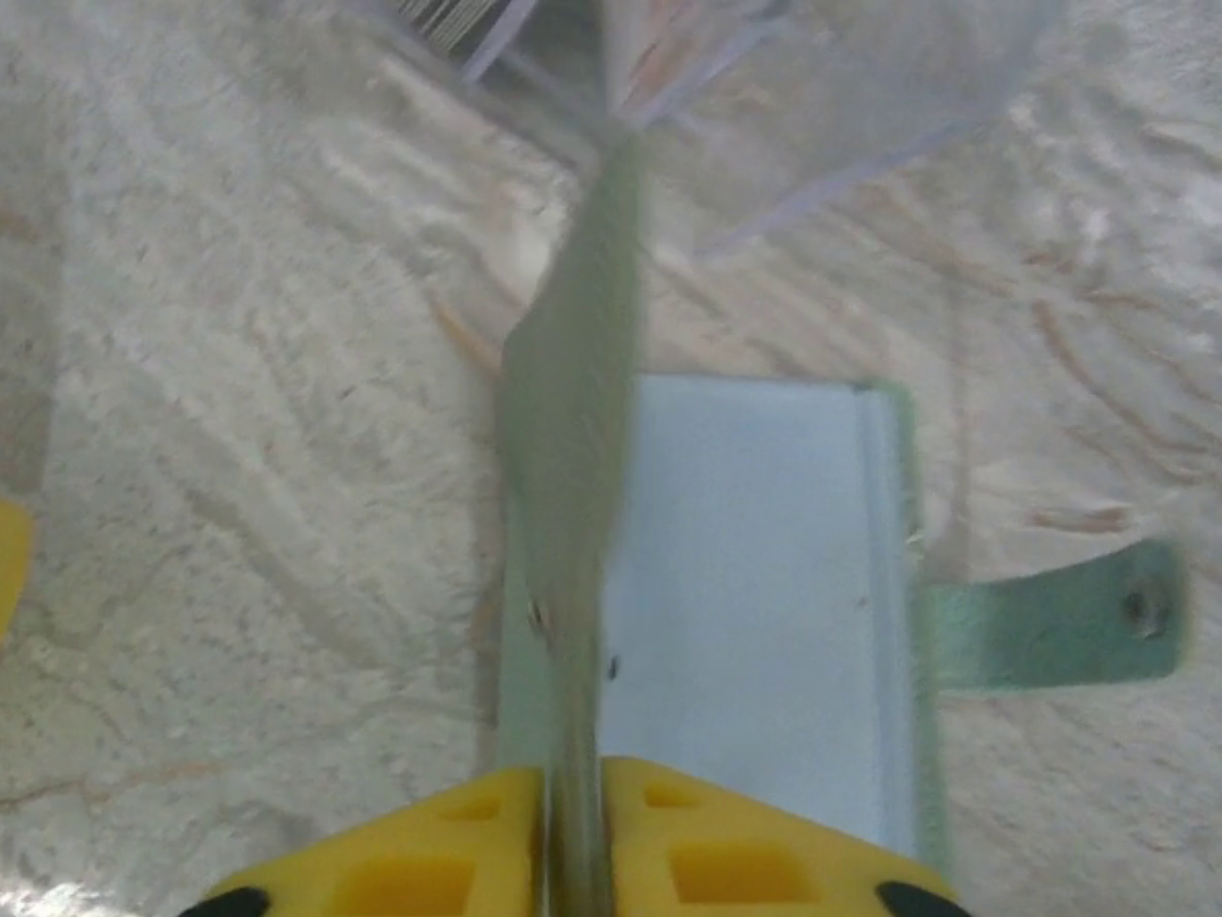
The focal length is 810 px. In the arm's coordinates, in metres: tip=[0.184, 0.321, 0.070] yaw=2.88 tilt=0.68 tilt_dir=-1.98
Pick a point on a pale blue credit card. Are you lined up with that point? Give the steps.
Pale blue credit card: at (748, 599)
Going straight down, the gripper lands at: (573, 801)
Offset right in the image ≈ 0.042 m
Offset up in the image ≈ 0.029 m
Image right, in the arm's axes = (cos(yaw), sin(yaw)) = (cos(2.88), sin(2.88)) = (-0.966, 0.259)
Image up, in the arm's axes = (-sin(yaw), cos(yaw)) = (-0.259, -0.966)
Move = offset right × image right + offset up × image up = 0.042 × (-0.966, 0.259) + 0.029 × (-0.259, -0.966) = (-0.048, -0.017) m
Goal = tip + move = (0.184, 0.321) + (-0.048, -0.017) = (0.136, 0.304) m
Length of the move = √((-0.048)² + (-0.017)²) = 0.051 m
Lined up (within 0.02 m)? 0.051 ≥ 0.02, so no
